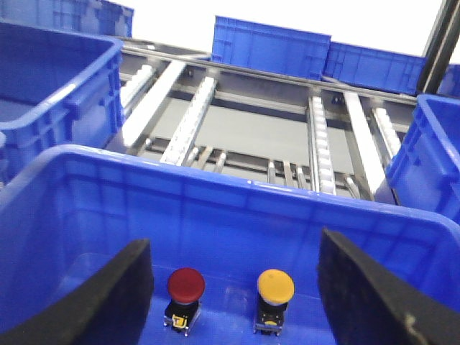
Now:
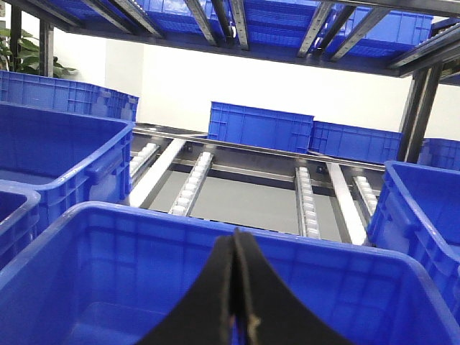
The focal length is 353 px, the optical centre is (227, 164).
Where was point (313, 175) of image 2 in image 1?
[328, 106]
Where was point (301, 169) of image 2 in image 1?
[315, 99]
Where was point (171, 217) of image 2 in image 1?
[165, 166]
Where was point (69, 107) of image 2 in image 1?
[55, 20]
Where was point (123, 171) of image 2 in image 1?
[113, 101]
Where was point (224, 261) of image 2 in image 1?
on the gripper
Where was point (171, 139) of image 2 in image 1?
[169, 61]
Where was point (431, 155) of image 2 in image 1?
[454, 83]
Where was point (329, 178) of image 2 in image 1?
[346, 110]
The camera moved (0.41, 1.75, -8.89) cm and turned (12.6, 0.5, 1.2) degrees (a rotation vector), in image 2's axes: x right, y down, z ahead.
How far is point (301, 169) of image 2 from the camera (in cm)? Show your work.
Same point in image 1: (315, 99)
Lens distortion: small
Without the rotation = (315, 99) rotated by (-12.6, -0.5, -1.2) degrees = (310, 176)
Shift in x = 310 − 301 = 9 px, too small to triangulate
Depth by eye ≈ 109.9 cm
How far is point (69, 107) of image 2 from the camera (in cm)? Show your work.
Same point in image 1: (55, 20)
Lens distortion: small
Without the rotation = (55, 20) rotated by (-12.6, -0.5, -1.2) degrees = (60, 107)
Shift in x = 60 − 69 = -9 px, too small to triangulate
Depth by eye ≈ 155.3 cm
